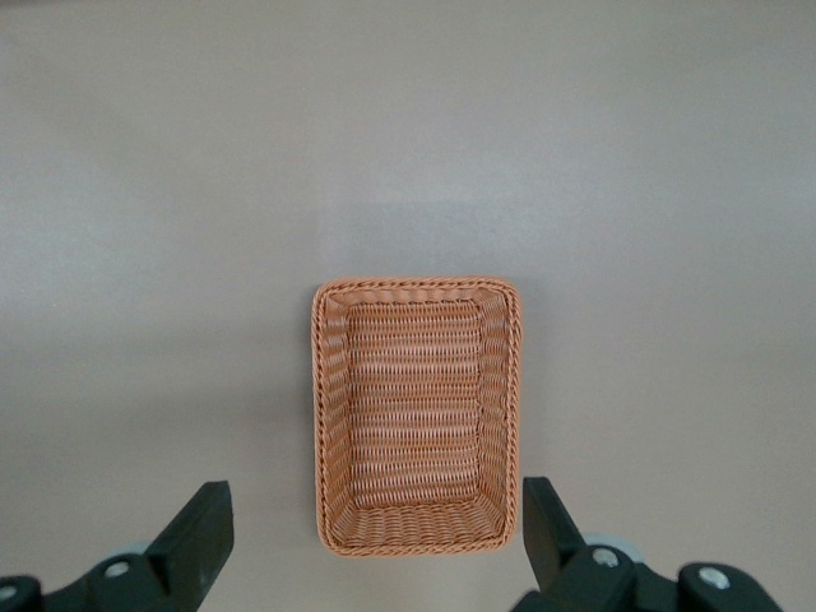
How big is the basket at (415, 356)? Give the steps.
Physical size ≈ 34.0 cm
Edge pixels: (416, 279), (419, 554)
Apparent size = sqrt((419 - 416)^2 + (554 - 279)^2) = 275 px
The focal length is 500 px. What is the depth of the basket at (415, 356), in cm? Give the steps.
Distance from the camera = focal length * physical size / apparent size = 500 * 34.0 / 275 = 61.8 cm
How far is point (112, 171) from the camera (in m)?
0.596
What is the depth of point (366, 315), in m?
0.626
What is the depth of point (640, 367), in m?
0.647
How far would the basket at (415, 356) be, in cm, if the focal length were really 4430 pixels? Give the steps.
Distance from the camera = focal length * physical size / apparent size = 4430 * 34.0 / 275 = 547.7 cm
